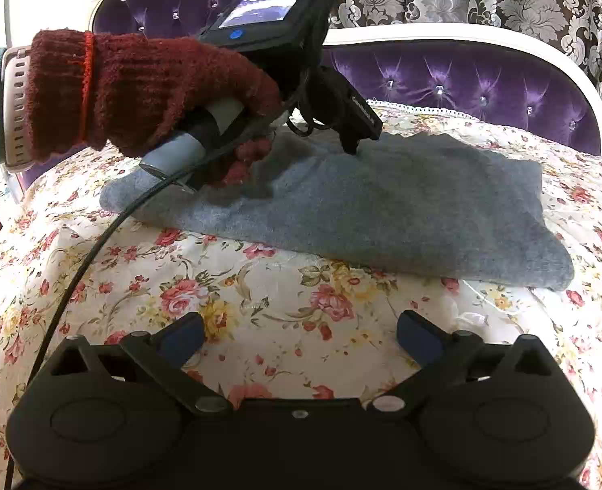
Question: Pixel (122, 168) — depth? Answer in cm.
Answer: 36.8 centimeters.

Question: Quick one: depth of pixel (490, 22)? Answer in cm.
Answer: 37.4 centimeters.

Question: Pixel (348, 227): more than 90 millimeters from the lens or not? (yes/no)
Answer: Yes.

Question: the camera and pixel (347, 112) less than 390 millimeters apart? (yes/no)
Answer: Yes.

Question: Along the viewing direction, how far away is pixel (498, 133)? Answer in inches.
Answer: 14.9 inches.

